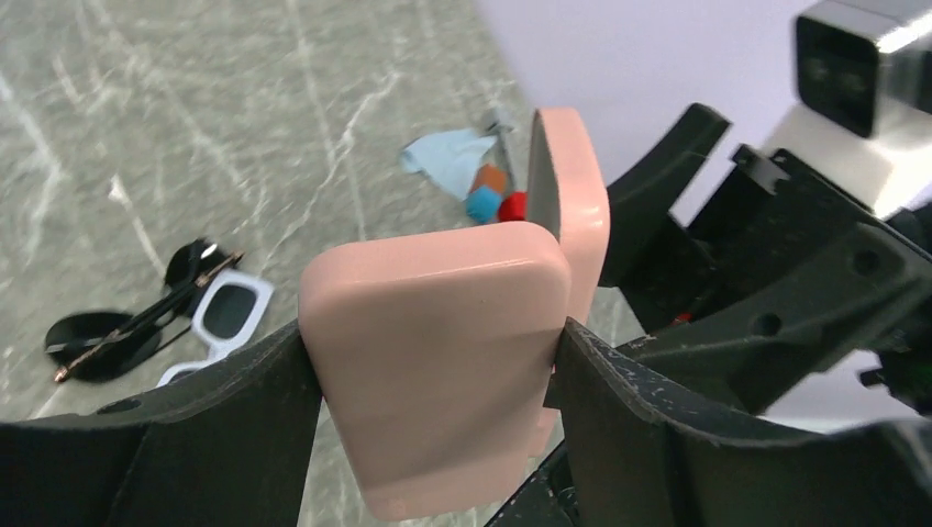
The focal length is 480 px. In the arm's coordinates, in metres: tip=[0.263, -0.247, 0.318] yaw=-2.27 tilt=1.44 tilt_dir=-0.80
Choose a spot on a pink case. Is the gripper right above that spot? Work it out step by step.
Pink case: pixel (432, 317)
Going straight down, the gripper lands at: (445, 322)
Error right in the image ≈ -0.019 m
Error up in the image ≈ -0.011 m
Image right, in the arm's axes = (cos(yaw), sin(yaw)) = (cos(-2.27), sin(-2.27)) = (-0.644, -0.765)
Image up, in the arm's axes = (-sin(yaw), cos(yaw)) = (0.765, -0.644)
Move = error right * image right + error up * image up = -0.019 * (-0.644, -0.765) + (-0.011) * (0.765, -0.644) = (0.004, 0.022) m
Target = tip + move = (0.263, -0.247) + (0.004, 0.022) = (0.267, -0.225) m
Distance to move = sqrt(0.004^2 + 0.022^2) = 0.022 m
Lined up (within 0.02 m)? 0.022 >= 0.02, so no
